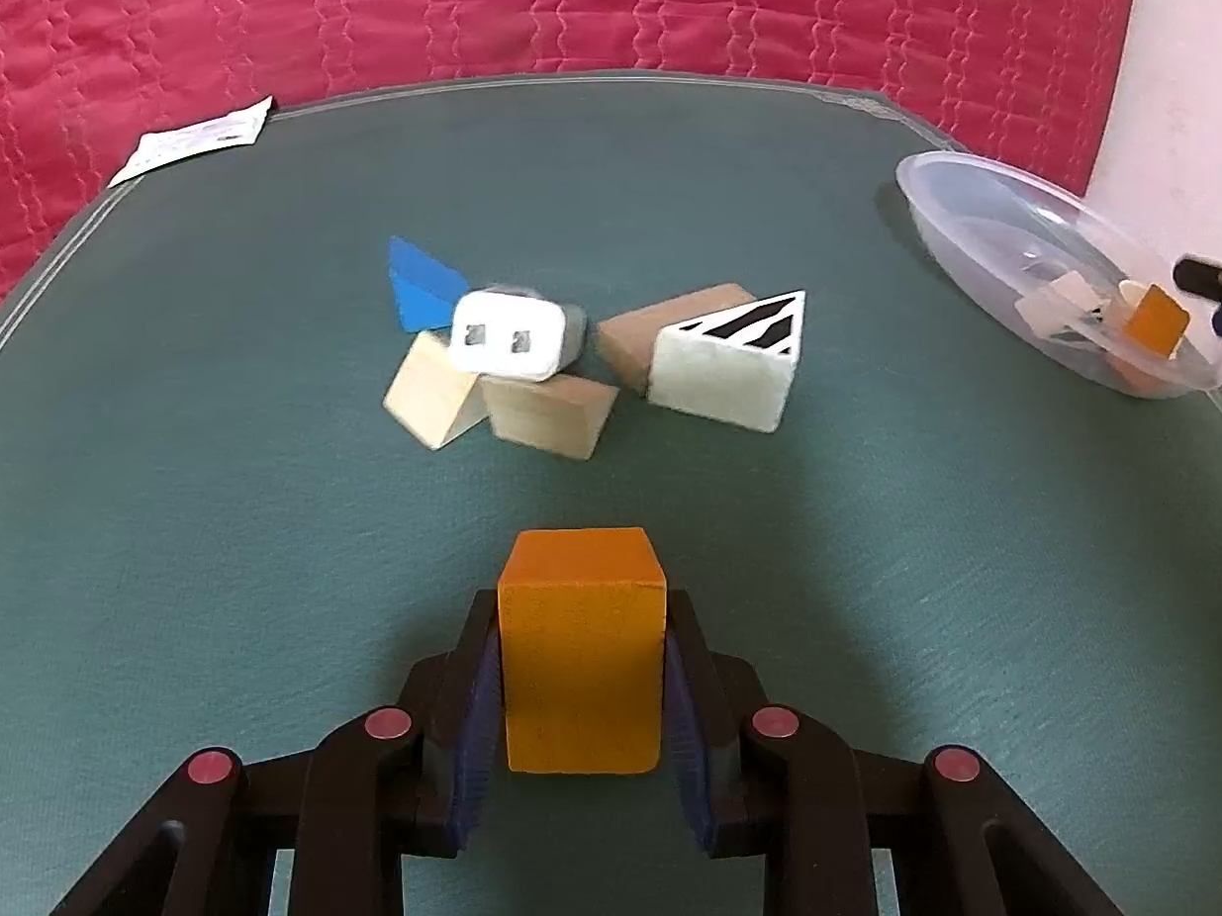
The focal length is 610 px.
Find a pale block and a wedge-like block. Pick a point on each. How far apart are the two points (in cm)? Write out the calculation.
Pale block: at (433, 391), depth ≈ 17.8 cm
Wedge-like block: at (548, 415), depth ≈ 16.8 cm
Difference in the image plane ≈ 3.6 cm
Depth difference = 17.8 − 16.8 = 1.0 cm
Distance = √(difference in the image plane² + depth difference²) = √(3.6² + 1.0²) = 3.7 cm
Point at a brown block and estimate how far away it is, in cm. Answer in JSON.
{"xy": [630, 346], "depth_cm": 19.0}
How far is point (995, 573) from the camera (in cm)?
14.9
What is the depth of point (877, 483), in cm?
17.2
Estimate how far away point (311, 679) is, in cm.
12.6
